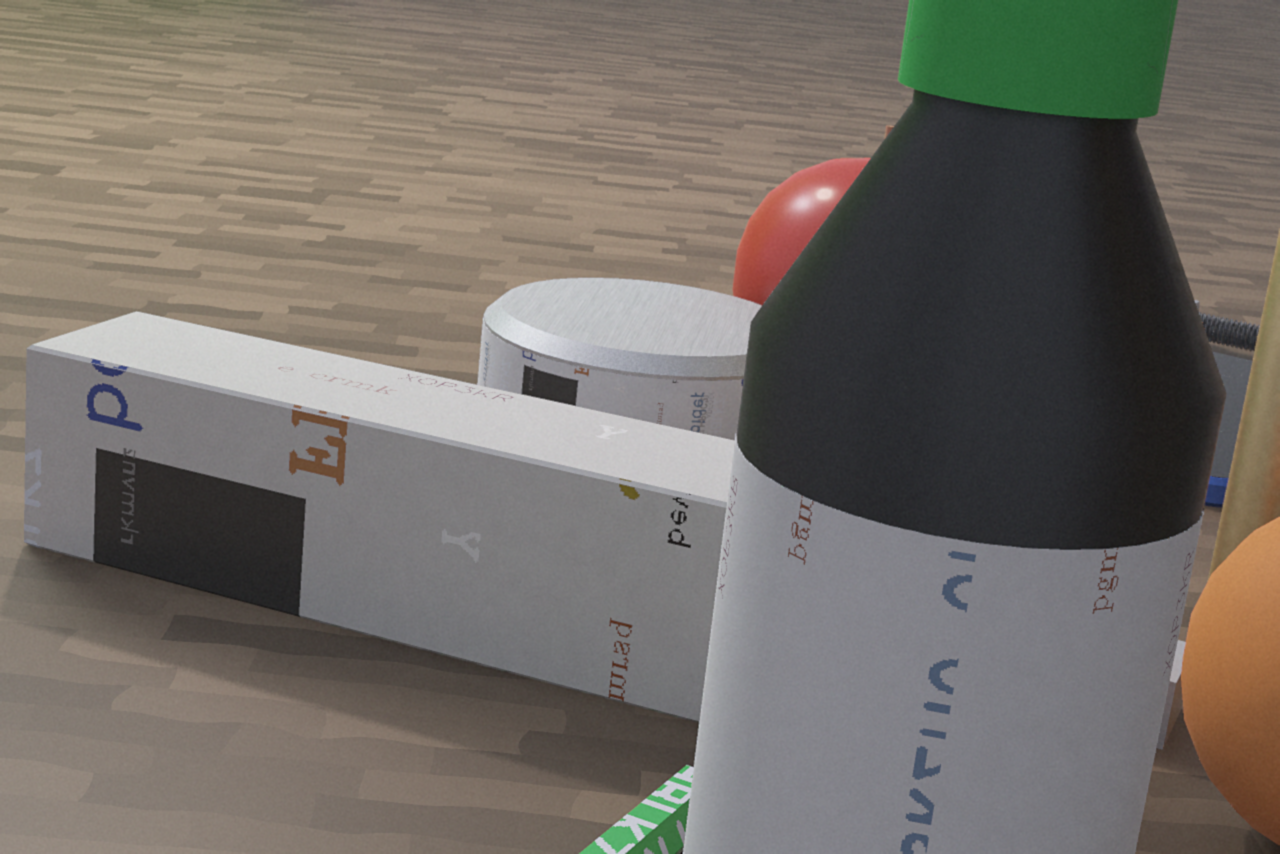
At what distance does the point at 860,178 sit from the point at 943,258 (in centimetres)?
2.0

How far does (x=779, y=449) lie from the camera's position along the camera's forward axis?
0.746 feet

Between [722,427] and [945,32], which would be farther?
[722,427]

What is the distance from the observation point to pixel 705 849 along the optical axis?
9.75 inches

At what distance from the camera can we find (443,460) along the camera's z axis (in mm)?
369

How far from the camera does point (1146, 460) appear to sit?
217mm

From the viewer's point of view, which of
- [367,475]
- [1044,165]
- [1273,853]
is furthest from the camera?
[367,475]

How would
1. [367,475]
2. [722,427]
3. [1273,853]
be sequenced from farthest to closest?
[722,427]
[367,475]
[1273,853]

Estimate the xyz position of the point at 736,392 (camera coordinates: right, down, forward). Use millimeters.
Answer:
(23, -8, 480)

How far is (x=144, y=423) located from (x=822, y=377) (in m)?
0.209

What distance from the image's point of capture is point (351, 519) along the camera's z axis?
1.246ft

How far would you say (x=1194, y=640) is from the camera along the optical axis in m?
0.334

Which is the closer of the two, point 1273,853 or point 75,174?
point 1273,853

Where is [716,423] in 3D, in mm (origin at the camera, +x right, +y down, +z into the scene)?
(19, -1, 480)

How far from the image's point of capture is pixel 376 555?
0.380 m

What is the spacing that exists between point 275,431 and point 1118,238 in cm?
20.6

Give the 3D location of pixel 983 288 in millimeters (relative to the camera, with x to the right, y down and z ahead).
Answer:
(37, -15, 215)

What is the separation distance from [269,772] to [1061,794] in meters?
0.151

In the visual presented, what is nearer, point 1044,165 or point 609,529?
point 1044,165

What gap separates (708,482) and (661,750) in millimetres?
49

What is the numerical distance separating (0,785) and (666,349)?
212 mm

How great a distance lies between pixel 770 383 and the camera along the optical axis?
229 millimetres

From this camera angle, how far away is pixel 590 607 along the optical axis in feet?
1.199
